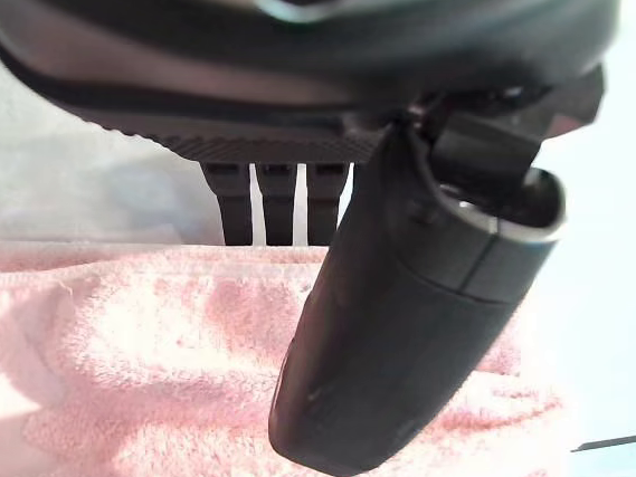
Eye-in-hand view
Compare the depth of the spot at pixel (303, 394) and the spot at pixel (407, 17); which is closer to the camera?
the spot at pixel (407, 17)

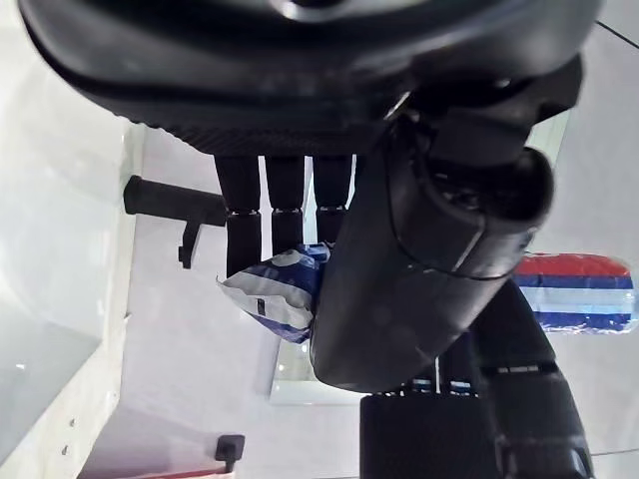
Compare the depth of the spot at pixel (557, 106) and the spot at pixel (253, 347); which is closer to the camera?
the spot at pixel (557, 106)

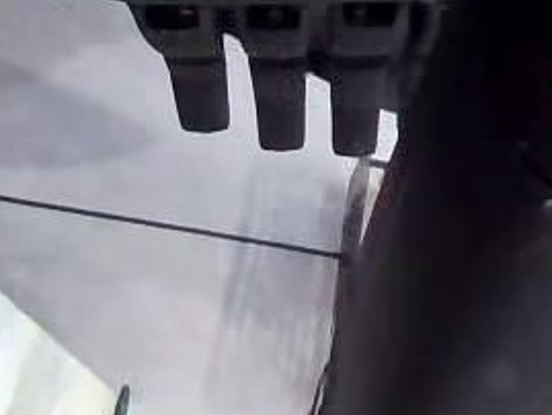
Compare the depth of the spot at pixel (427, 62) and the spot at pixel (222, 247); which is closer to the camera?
the spot at pixel (427, 62)

